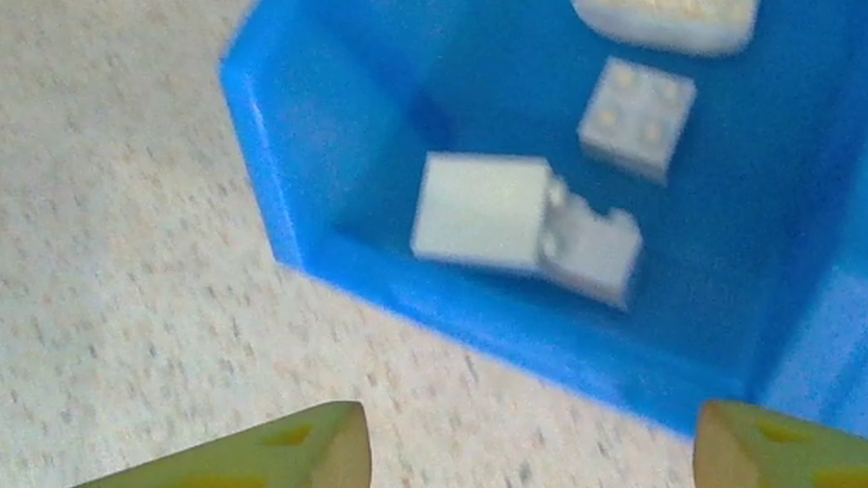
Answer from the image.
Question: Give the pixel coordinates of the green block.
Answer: Green block not visible

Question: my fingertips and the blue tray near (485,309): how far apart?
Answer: 9.1 centimeters

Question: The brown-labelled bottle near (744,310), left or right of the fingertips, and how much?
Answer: Not found

